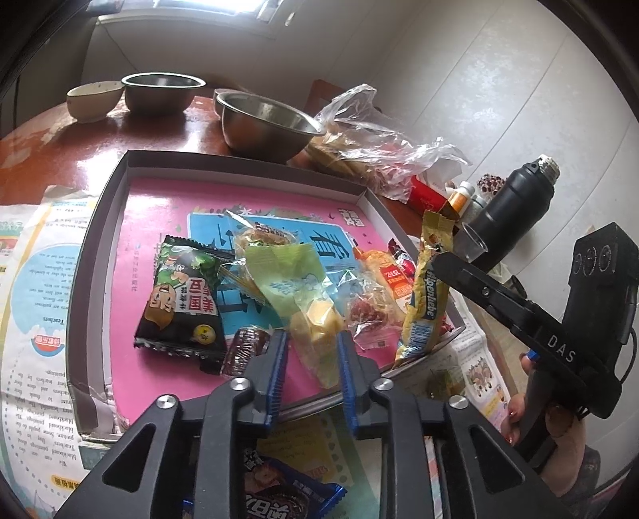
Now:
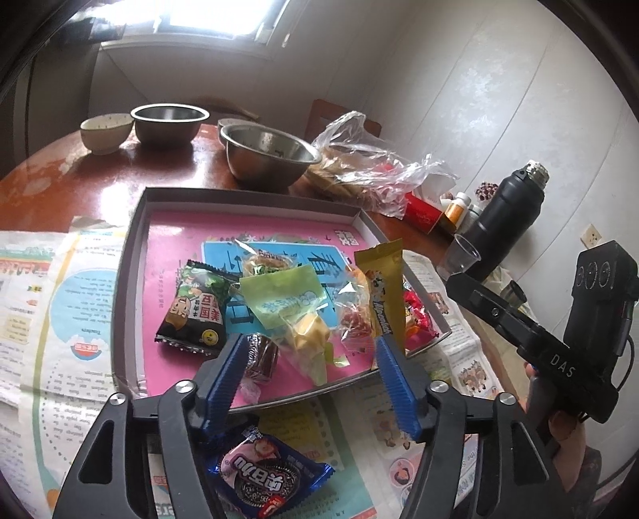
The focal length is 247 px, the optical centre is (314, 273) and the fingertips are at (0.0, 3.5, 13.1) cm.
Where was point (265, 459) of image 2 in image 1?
[267, 488]
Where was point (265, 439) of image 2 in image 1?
[266, 465]
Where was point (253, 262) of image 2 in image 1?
[248, 237]
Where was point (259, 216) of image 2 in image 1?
[255, 188]
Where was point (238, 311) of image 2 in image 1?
[228, 297]
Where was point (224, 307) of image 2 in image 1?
[214, 293]
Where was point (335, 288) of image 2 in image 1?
[342, 272]
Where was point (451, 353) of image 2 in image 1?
[459, 348]
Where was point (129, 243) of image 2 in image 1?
[100, 212]
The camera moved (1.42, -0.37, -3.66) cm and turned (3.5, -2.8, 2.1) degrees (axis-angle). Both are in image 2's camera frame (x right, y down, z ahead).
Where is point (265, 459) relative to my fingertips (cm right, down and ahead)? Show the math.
Match in image 1: (267, 488)
Lens distortion: too large to triangulate
Depth ≈ 11.0 cm
Right of the camera ≈ -2.8 cm
Down from the camera ≈ 10.6 cm
Offset = (right, down, depth) - fingertips = (-2.8, 10.6, 11.0) - (0.0, 3.5, 13.1) = (-2.8, 7.1, -2.1) cm
Would closing now pinch that exact spot? no
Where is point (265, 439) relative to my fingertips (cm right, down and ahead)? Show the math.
Match in image 1: (266, 465)
Lens distortion: too large to triangulate
Depth ≈ 11.7 cm
Right of the camera ≈ -2.8 cm
Down from the camera ≈ 9.6 cm
Offset = (right, down, depth) - fingertips = (-2.8, 9.6, 11.7) - (0.0, 3.5, 13.1) = (-2.8, 6.1, -1.4) cm
Would closing now pinch that exact spot? no
